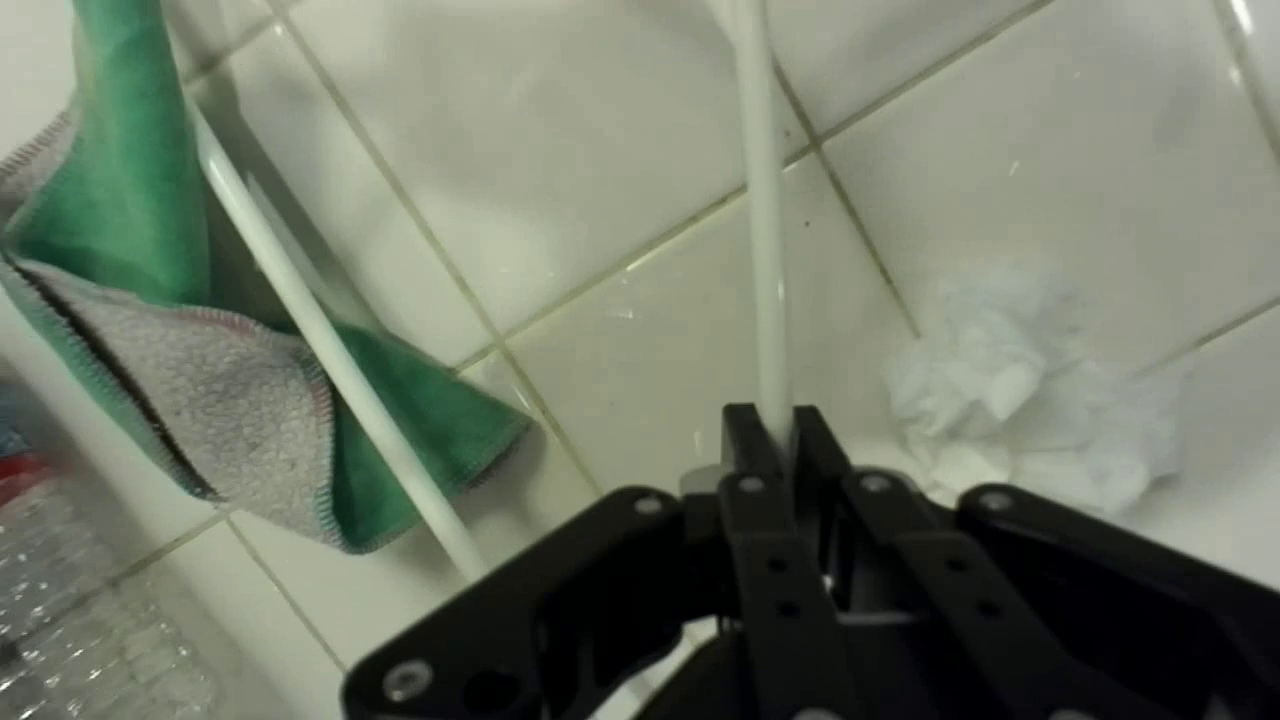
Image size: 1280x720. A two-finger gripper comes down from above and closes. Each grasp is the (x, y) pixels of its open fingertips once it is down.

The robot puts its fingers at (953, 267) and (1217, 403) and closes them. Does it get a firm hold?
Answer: No

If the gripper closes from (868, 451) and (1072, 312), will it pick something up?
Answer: Yes

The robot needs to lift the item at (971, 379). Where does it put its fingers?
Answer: [[917, 306], [1098, 513]]

